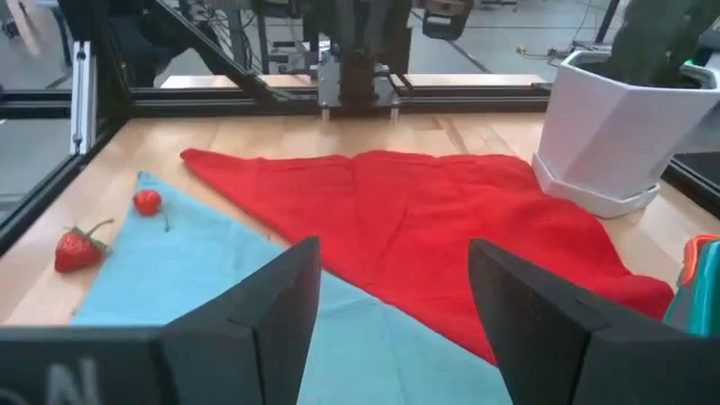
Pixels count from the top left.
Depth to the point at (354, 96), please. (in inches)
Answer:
The depth is 22.2 in.
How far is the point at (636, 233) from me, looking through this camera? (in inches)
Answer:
Roughly 14.6 in from the viewpoint.
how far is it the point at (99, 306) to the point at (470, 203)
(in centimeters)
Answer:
roughly 34.8 cm
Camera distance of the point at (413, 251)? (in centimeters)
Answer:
33.3 cm, roughly.
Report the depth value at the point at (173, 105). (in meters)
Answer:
Approximately 0.543 m.
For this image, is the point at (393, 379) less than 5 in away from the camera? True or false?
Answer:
False.
